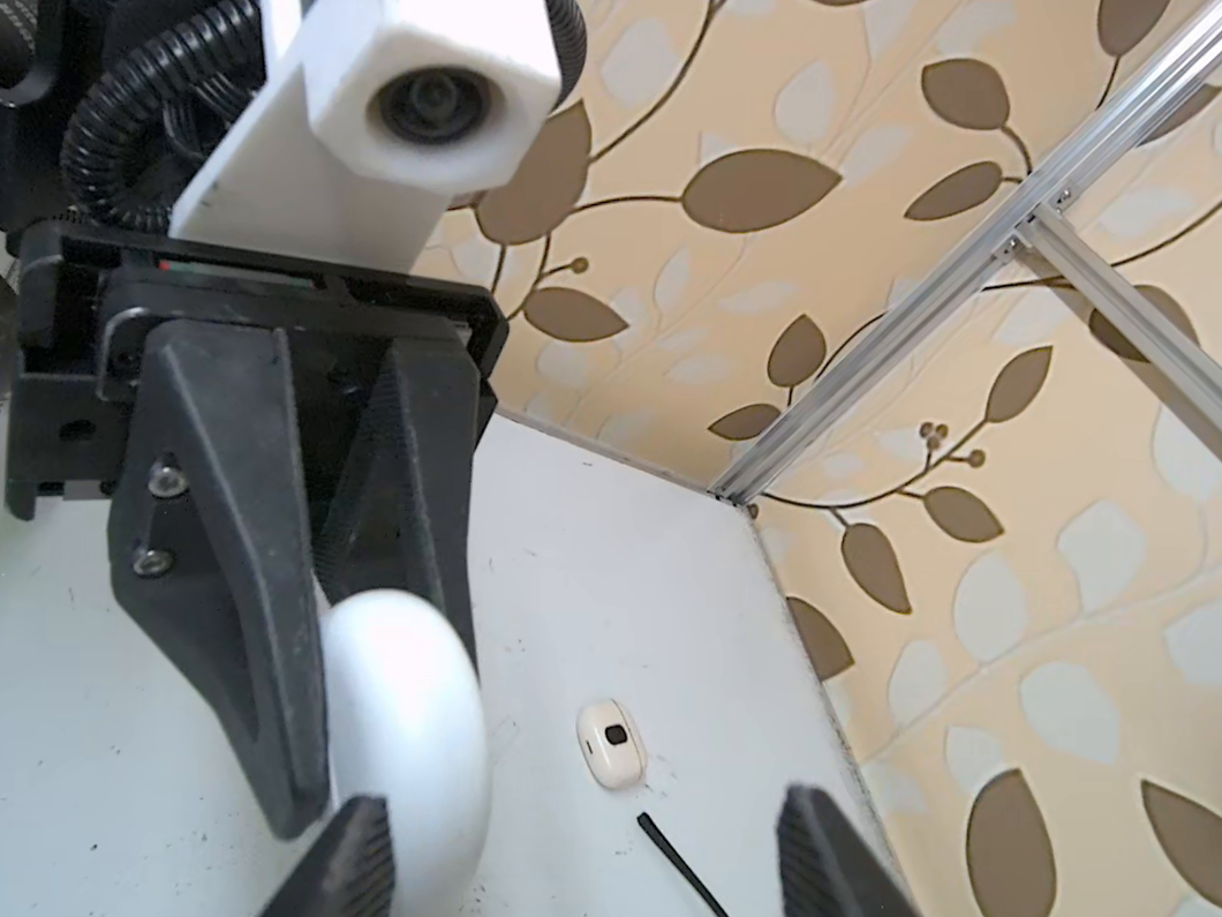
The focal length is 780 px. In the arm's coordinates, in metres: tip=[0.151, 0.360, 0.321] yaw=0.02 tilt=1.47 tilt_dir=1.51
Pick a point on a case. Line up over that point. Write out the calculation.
Case: at (413, 742)
Spot straight below the gripper: below the image
Offset right in the image ≈ -0.013 m
Offset up in the image ≈ 0.021 m
Image right, in the arm's axes = (cos(yaw), sin(yaw)) = (cos(0.02), sin(0.02)) = (1.000, 0.020)
Image up, in the arm's axes = (-sin(yaw), cos(yaw)) = (-0.020, 1.000)
Move = offset right × image right + offset up × image up = -0.013 × (1.000, 0.020) + 0.021 × (-0.020, 1.000) = (-0.013, 0.021) m
New position = tip + move = (0.151, 0.360) + (-0.013, 0.021) = (0.138, 0.381) m
Length of the move = √((-0.013)² + 0.021²) = 0.025 m
Lined up already (within 0.02 m)? 0.025 ≥ 0.02, so no
